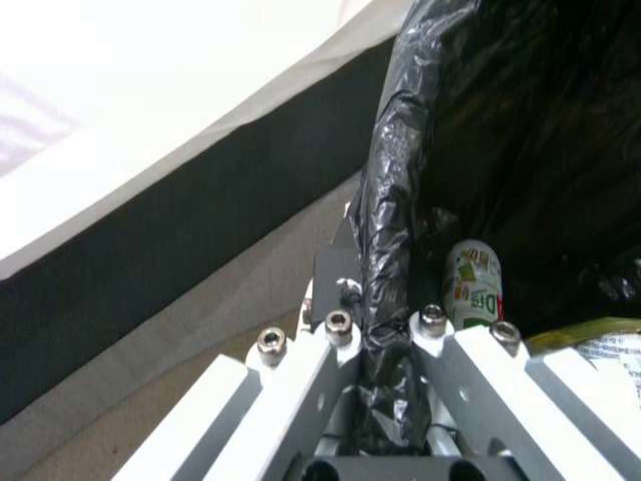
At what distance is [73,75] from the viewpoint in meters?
0.204

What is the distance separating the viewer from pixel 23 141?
20.3 centimetres

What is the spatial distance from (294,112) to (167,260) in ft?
0.570

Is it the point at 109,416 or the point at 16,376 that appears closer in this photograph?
the point at 16,376

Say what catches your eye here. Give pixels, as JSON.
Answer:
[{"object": "small bottle", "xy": [473, 284]}, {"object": "trash bin", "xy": [391, 201]}]

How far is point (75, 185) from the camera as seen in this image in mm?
230

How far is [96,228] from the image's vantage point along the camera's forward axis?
0.894 feet

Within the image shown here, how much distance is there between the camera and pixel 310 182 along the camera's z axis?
396 mm

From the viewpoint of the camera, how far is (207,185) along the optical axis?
31.7 centimetres

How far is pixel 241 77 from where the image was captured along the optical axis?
257 mm

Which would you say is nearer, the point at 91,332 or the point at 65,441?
the point at 91,332

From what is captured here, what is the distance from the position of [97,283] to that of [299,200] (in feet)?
0.720

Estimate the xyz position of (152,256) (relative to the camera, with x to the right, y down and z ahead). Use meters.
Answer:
(-0.166, 0.010, 0.324)

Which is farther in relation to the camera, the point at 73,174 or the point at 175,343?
the point at 175,343

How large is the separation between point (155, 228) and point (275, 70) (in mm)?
159

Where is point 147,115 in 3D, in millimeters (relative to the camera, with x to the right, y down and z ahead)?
(-126, -70, 236)

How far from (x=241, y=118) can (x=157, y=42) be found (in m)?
0.083

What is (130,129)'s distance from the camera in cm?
23.5
